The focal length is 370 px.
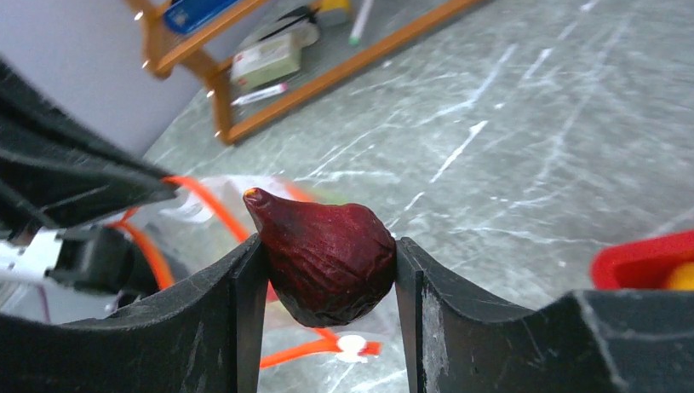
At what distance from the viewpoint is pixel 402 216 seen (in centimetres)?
44.3

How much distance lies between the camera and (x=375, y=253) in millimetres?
129

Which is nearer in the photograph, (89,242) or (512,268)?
(512,268)

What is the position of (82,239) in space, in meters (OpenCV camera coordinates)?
(-0.334, 0.054, 0.462)

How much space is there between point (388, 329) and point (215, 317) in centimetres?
34.5

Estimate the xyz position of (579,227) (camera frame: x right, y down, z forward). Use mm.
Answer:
(227, 30, 357)

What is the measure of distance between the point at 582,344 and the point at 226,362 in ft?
0.275

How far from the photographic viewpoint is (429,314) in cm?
8.7

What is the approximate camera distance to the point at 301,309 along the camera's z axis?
0.130 metres

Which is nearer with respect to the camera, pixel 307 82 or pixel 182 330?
pixel 182 330

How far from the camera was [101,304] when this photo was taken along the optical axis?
0.611 metres

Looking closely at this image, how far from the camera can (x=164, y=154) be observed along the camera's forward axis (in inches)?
27.64

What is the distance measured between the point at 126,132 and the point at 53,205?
54.5 centimetres

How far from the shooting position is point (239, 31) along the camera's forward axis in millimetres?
695

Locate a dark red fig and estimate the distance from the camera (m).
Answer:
[325, 263], 0.124 m

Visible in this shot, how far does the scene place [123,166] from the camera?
0.238 meters

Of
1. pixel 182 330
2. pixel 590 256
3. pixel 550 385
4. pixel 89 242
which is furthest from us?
pixel 89 242

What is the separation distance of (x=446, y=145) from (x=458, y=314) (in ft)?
1.331
